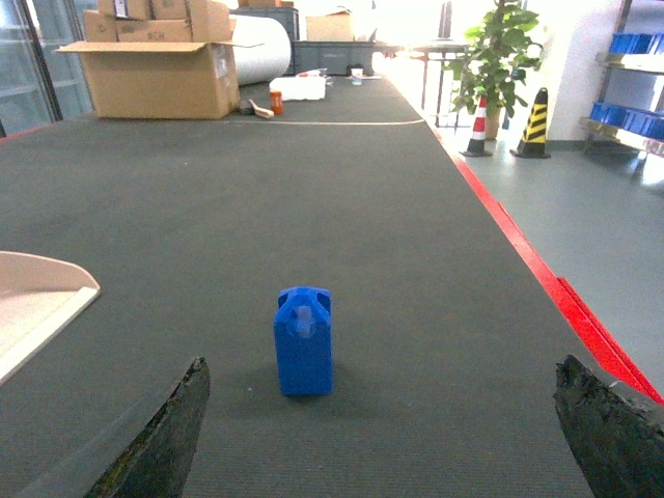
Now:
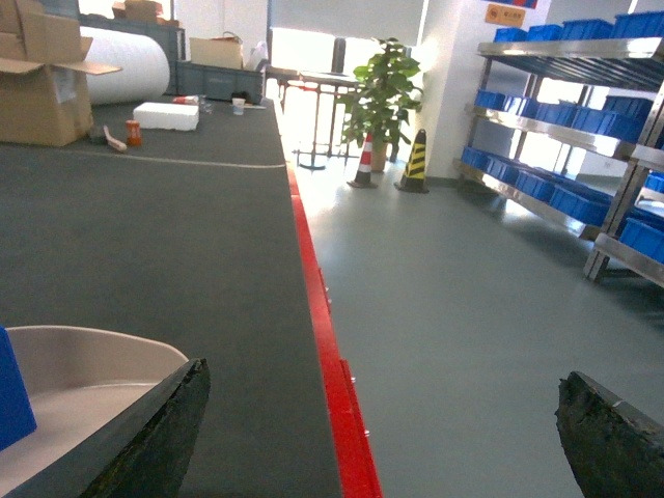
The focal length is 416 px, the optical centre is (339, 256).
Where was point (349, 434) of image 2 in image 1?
[583, 332]
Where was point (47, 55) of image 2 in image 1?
[207, 35]
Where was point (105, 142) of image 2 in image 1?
[253, 112]
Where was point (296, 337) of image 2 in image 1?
[492, 256]
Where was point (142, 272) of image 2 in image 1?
[326, 206]
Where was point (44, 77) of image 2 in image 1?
[206, 54]
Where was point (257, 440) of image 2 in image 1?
[491, 333]
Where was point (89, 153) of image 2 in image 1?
[242, 121]
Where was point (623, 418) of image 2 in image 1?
on the gripper
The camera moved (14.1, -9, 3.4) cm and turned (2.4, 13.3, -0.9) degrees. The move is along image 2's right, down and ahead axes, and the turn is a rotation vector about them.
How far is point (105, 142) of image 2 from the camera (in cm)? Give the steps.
In image 1: (253, 112)
Lens distortion: small
Corrected for the turn = (253, 112) rotated by (-2.4, -13.3, 0.9) degrees = (150, 119)
Disparity in x = 150 - 105 = 45 px
Pixels from centre = 150 - 339 = -189 px
Depth = (focal length × move right - pixels from centre × move ahead) / disparity = (416 × 14.1 - (-189) × 3.4) / 45 = (5865.6 - (-642.6)) / 45 = 6508.2 / 45 = 144.6 cm
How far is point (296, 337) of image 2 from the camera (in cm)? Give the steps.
In image 1: (492, 256)
Lens distortion: small
Corrected for the turn = (492, 256) rotated by (-2.4, -13.3, 0.9) degrees = (389, 275)
Disparity in x = 389 - 296 = 93 px
Pixels from centre = 389 - 339 = 50 px
Depth = (focal length × move right - pixels from centre × move ahead) / disparity = (416 × 14.1 - 50 × 3.4) / 93 = (5865.6 - 170) / 93 = 5695.6 / 93 = 61.2 cm
